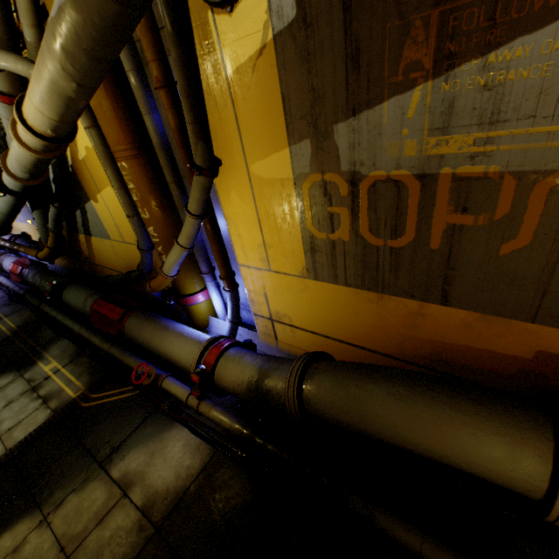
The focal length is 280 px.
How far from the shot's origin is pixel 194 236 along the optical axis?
14.3 ft

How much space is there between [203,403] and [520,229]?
453cm

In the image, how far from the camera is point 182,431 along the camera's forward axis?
4453 mm

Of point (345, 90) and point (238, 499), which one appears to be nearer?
point (345, 90)

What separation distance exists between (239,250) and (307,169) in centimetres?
183

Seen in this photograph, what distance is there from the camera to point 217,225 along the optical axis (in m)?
4.73

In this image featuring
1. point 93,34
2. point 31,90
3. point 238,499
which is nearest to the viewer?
point 93,34

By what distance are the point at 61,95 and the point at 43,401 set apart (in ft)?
18.3

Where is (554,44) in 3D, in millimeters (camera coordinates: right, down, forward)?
(1688, -1447, 1718)

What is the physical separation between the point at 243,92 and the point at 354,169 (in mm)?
1471

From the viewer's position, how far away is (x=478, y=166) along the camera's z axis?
223 centimetres

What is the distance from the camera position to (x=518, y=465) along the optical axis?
207 cm

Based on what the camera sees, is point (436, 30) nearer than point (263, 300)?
Yes

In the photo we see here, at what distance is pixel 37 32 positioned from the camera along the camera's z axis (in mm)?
3900

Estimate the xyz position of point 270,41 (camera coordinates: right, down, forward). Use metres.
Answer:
(-0.09, -2.21, 2.59)

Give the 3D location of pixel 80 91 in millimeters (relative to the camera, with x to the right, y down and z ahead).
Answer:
(-2019, -1912, 2840)

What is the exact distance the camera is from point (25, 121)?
11.4 feet

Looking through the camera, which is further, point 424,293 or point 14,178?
point 14,178

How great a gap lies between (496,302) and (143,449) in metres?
5.10

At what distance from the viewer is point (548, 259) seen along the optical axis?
230 centimetres

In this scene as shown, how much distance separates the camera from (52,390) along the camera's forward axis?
225 inches

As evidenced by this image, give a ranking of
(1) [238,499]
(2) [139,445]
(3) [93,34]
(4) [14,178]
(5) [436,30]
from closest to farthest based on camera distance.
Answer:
(5) [436,30]
(3) [93,34]
(1) [238,499]
(2) [139,445]
(4) [14,178]

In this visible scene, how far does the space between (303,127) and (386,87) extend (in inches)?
33.2
